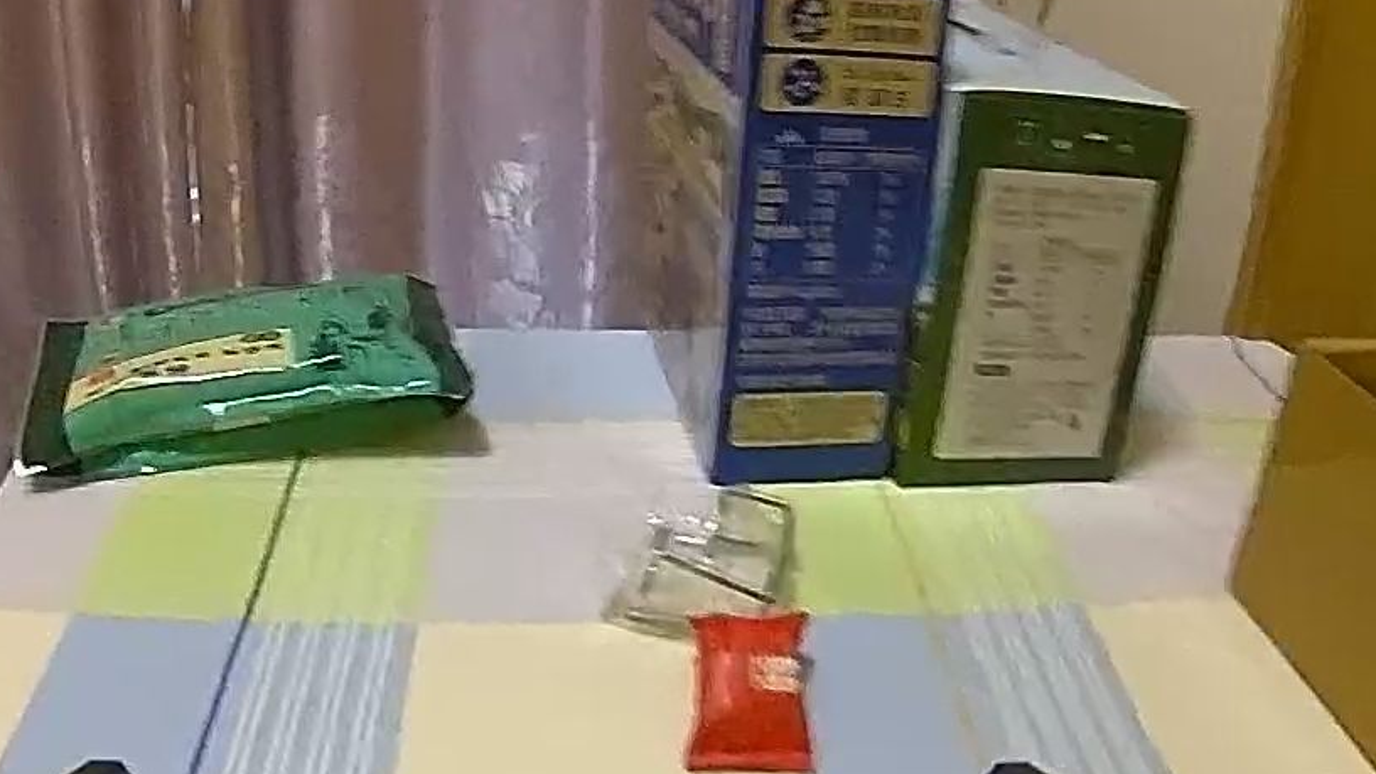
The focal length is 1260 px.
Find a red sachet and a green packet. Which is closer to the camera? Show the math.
Red sachet: at (746, 658), depth ≈ 45.9 cm
Green packet: at (231, 376), depth ≈ 59.3 cm
Compare the depths: 45.9 < 59.3
Answer: red sachet
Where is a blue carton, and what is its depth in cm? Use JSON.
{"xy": [793, 4], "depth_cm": 49.3}
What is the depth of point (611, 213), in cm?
155.4
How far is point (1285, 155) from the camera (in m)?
0.726
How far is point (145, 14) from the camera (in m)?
1.357
